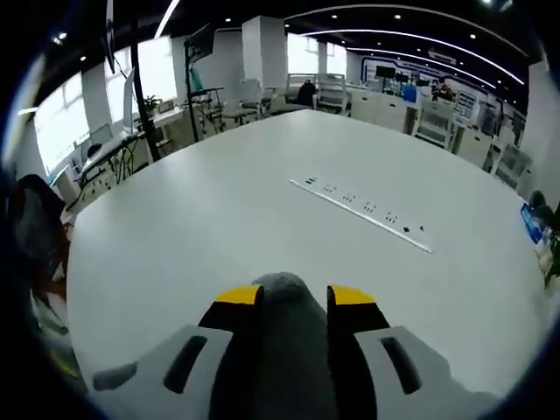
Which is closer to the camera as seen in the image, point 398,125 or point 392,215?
point 392,215

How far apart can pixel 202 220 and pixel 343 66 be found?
7150 mm

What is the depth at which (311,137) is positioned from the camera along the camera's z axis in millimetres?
562

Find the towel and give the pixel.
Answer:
(285, 350)

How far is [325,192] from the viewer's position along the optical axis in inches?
13.21

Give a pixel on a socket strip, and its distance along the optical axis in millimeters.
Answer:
(361, 215), 284 millimeters

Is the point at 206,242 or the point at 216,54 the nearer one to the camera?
the point at 206,242

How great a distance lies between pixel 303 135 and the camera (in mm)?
586

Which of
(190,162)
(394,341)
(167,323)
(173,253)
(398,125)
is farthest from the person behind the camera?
(398,125)

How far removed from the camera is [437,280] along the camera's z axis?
176mm

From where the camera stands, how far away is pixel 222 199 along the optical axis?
0.33 metres

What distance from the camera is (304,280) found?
203 millimetres

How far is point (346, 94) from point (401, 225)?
8.424ft

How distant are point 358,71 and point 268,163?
7384 mm

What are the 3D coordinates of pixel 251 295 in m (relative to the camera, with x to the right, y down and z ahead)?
(-0.020, 0.048, 0.088)

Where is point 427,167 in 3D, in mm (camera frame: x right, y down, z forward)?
(394, -106, 417)

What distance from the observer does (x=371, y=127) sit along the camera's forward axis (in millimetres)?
688

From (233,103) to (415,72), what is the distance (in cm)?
519.5

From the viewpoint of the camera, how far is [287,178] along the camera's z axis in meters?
0.37
